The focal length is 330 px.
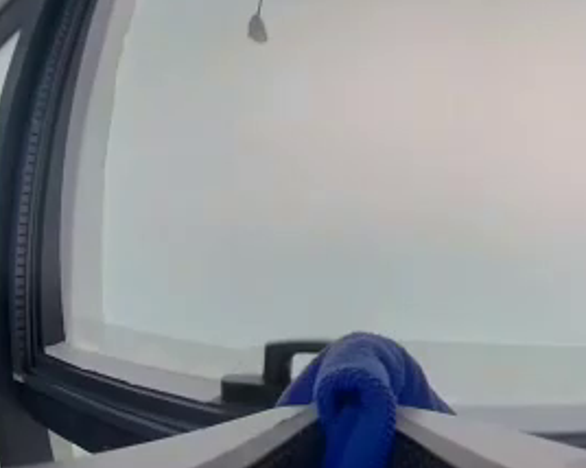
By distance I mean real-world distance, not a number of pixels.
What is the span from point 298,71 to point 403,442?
14.27 inches

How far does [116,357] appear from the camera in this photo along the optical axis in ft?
1.396

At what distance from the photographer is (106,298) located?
442mm

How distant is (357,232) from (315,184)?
2.55 inches

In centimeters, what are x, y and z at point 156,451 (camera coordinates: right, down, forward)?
(-3.5, 5.2, 7.0)

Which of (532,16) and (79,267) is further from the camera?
(79,267)

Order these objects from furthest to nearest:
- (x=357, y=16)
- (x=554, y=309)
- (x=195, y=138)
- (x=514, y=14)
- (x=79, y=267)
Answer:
1. (x=79, y=267)
2. (x=195, y=138)
3. (x=357, y=16)
4. (x=514, y=14)
5. (x=554, y=309)

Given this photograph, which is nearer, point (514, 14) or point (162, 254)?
point (514, 14)

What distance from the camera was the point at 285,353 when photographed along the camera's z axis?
0.937 feet

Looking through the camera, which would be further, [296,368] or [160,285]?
[160,285]

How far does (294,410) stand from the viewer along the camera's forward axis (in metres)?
0.097

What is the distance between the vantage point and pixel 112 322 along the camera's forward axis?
433 mm

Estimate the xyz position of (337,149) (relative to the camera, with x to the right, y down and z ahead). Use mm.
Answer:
(43, -83, 319)

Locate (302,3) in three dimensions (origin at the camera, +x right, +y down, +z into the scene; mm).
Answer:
(4, -279, 359)

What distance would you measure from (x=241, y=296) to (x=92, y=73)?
473 mm

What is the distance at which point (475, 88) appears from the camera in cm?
26.7

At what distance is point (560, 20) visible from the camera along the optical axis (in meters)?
0.234

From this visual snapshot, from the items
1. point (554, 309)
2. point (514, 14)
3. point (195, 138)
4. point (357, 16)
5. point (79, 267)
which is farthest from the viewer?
point (79, 267)

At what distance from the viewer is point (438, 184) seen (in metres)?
0.275

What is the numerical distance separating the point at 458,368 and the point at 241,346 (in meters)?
0.219

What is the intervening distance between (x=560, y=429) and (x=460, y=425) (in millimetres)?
205

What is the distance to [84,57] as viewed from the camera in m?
0.493
